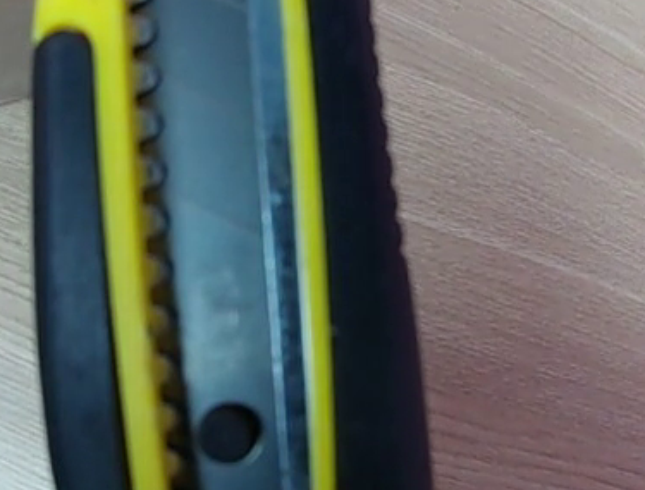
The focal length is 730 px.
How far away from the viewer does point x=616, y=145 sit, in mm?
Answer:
252 millimetres
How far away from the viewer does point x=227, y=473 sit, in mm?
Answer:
60 millimetres
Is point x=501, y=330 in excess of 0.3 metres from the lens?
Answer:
no
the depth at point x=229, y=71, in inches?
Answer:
2.5 inches
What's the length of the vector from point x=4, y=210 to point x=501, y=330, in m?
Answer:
0.160 metres
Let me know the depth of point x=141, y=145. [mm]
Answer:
61 millimetres
